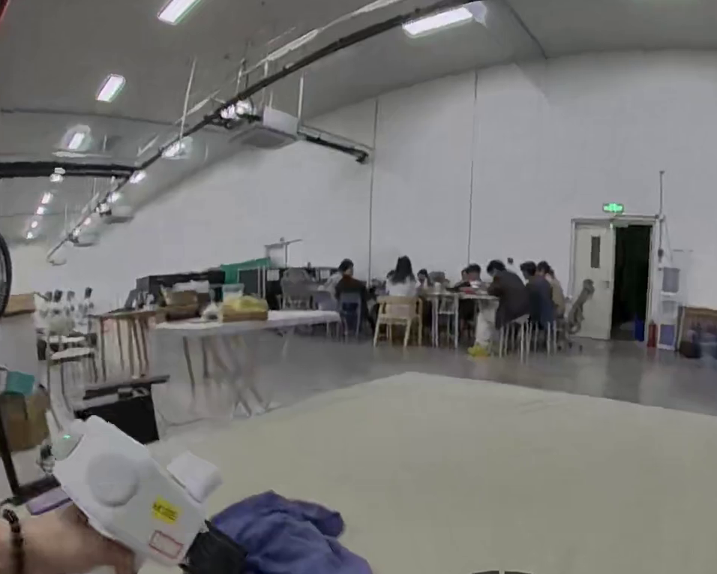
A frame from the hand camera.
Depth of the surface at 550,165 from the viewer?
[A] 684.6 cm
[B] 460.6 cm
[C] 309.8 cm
[A]

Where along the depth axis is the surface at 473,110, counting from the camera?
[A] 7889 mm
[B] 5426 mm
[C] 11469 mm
[A]

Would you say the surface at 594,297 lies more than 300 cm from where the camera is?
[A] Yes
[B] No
[A]

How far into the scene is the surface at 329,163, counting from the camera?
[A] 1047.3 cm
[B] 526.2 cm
[A]

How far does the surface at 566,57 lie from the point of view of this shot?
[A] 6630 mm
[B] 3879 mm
[A]

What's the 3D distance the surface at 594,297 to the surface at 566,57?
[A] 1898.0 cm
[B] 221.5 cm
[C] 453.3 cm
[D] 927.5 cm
[C]

